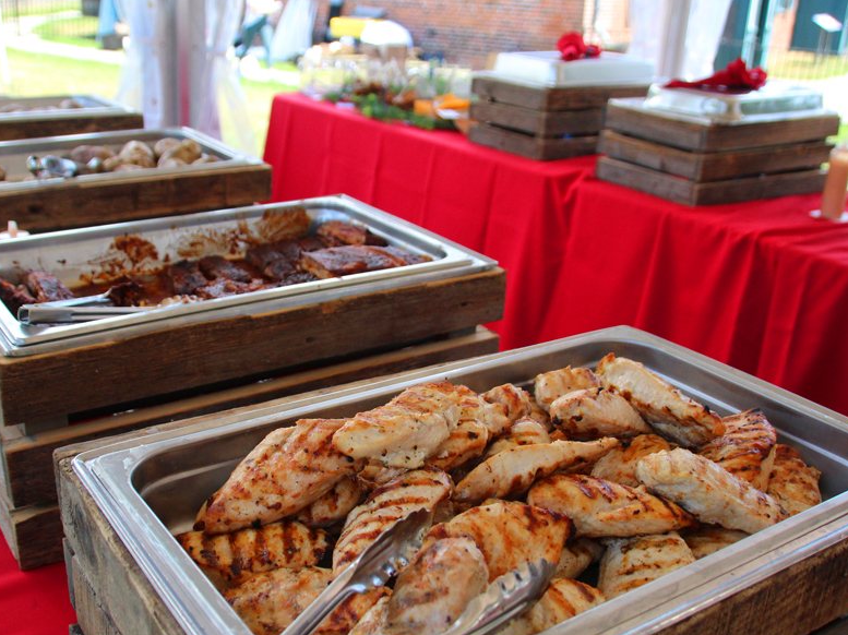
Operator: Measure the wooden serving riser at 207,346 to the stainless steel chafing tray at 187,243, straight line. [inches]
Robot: 10.9
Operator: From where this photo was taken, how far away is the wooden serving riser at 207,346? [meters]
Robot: 1.130
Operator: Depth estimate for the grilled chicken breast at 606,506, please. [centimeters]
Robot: 88.0
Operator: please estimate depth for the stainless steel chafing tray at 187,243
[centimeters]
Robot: 136.7
